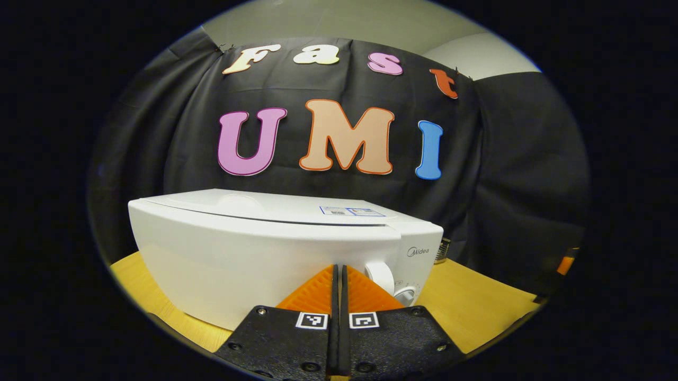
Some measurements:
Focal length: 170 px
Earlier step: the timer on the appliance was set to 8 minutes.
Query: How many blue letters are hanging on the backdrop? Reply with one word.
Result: One
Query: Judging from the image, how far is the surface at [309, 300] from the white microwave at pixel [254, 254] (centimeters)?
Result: 6.8
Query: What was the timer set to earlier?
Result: 8 minutes
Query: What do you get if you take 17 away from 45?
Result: It's 28
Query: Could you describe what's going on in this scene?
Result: A white appliance sits on a yellowish wooden table in front of a dark cloth backdrop decorated with colorful letters. A gripper with orange fingertips and black-and-white square markers reaches in from the bottom of the round fisheye view.
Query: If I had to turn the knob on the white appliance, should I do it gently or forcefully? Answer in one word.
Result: Gently
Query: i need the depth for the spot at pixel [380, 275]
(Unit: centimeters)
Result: 12.9
